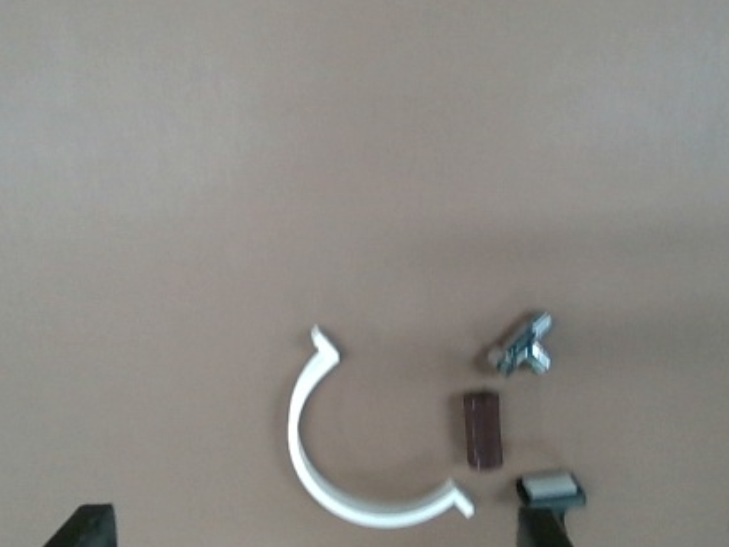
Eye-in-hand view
The z-distance from the camera to pixel (354, 147) is 537 millimetres.
Pixel (494, 376) and pixel (376, 16) are 301 millimetres apart.
The straight-line distance between pixel (354, 147) and pixel (494, 462) is 276 millimetres.
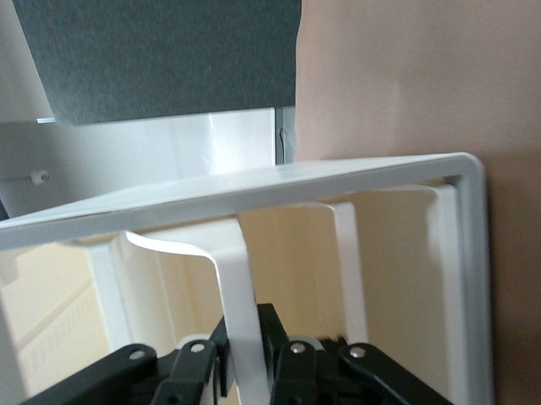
The z-distance from the camera to pixel (227, 246) is 137 millimetres.
Pixel (455, 3) and pixel (448, 144) are 89 millimetres apart.
The straight-line distance between pixel (227, 246) and pixel (293, 346) is 45 millimetres.
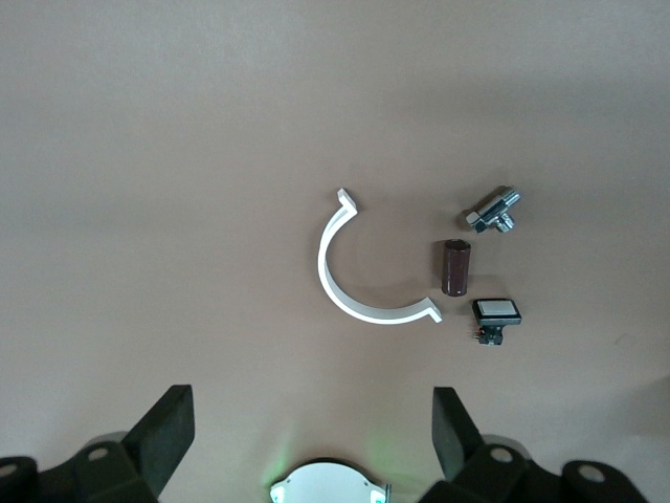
The z-distance from the camera to pixel (258, 395) is 585 millimetres.
Pixel (335, 275) and pixel (104, 233) are 281 millimetres apart.
The straight-line distance between pixel (258, 395) and pixel (459, 277) is 333 millimetres.
